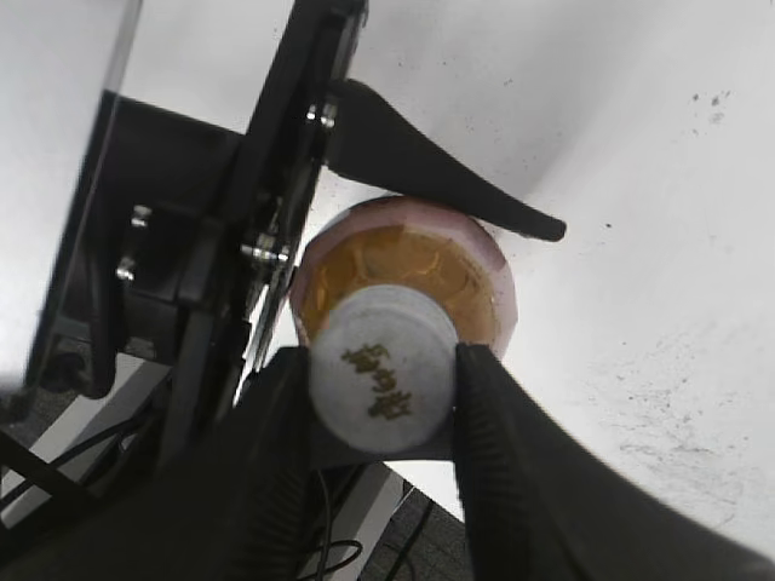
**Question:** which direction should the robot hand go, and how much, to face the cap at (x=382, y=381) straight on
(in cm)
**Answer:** Slide 0.1 cm to the left and 1.1 cm up.

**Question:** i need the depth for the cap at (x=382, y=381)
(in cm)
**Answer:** Somewhere near 10.6 cm.

